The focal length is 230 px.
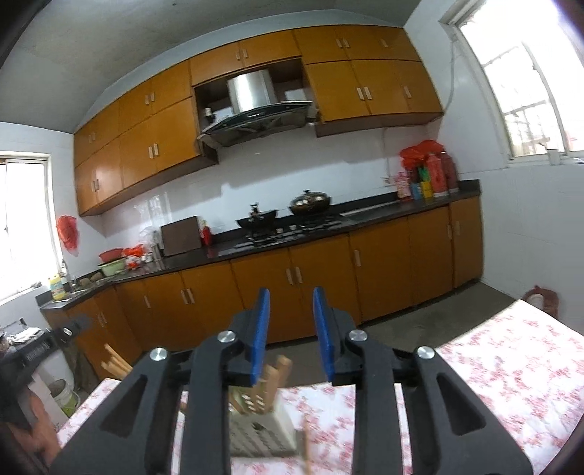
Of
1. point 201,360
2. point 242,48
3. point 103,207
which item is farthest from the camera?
point 103,207

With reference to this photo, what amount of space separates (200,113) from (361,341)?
6.411 ft

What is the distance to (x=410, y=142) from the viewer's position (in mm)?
1803

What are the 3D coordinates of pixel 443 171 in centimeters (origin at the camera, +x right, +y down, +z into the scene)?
(121.5, -53.3, 146.2)

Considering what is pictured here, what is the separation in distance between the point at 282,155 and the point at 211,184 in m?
0.683

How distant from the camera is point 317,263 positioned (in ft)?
4.564

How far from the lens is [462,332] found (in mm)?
1028

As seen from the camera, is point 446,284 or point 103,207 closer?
point 446,284

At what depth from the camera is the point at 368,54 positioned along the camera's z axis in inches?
52.68

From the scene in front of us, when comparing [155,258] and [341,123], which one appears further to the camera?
[155,258]

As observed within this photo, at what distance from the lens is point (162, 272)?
55.67 inches

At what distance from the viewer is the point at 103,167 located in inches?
58.97

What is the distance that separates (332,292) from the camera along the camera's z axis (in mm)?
1421

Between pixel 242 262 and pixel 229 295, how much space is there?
25.4 centimetres

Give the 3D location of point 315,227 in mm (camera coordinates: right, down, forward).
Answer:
(157, -68, 1489)

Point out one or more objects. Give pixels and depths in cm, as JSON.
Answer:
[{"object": "holder", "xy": [263, 429], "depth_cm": 20.7}]

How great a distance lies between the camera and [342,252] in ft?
4.527

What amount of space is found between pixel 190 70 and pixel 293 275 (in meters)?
1.859
